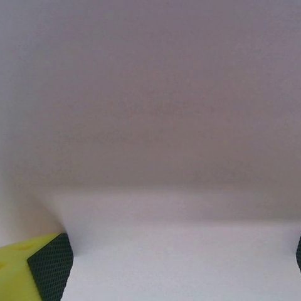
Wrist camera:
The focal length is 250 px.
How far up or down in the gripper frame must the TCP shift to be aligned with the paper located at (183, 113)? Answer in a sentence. Looking through the wrist camera, the vertical separation between the gripper's forward line and the paper located at (183, 113) is 5.1 centimeters up.
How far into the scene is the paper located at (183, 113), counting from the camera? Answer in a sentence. Looking through the camera, the paper located at (183, 113) is about 7.0 centimeters away.
